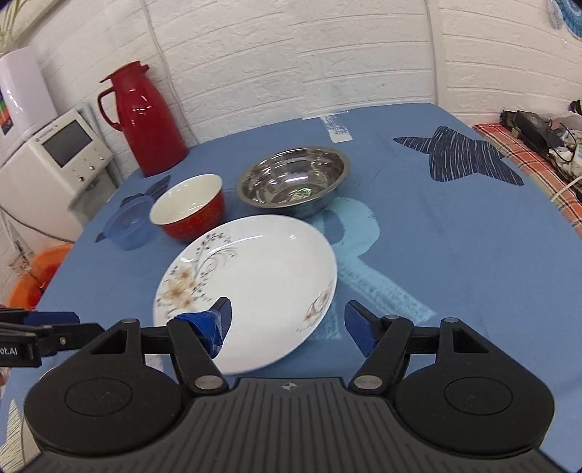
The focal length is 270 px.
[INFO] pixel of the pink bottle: not found
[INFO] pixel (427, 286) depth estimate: 22.2 cm
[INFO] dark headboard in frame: no
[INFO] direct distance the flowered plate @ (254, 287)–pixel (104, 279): 26.2 cm
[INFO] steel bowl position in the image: (293, 185)
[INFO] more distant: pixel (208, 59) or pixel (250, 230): pixel (208, 59)
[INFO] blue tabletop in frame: yes
